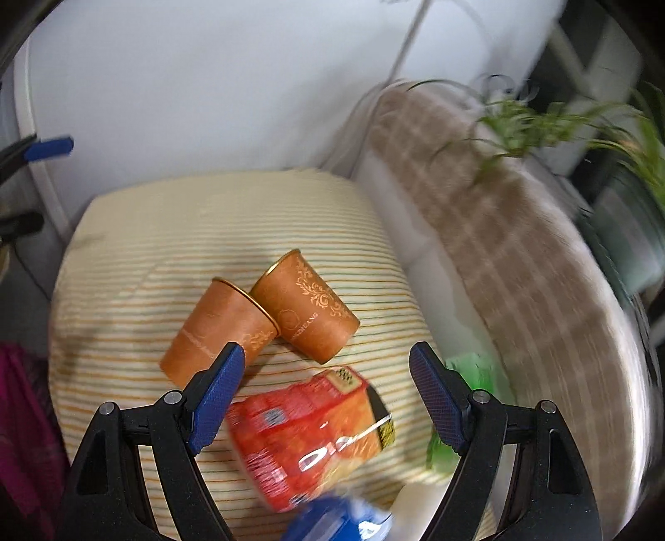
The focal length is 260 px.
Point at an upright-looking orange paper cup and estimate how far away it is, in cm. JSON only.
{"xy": [312, 318], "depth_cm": 19.1}
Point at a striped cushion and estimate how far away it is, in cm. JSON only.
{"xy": [146, 249], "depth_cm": 23.4}
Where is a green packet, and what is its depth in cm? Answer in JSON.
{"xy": [474, 367], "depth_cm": 20.6}
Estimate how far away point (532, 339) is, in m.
0.178
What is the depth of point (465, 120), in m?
0.231
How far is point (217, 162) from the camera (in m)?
0.375
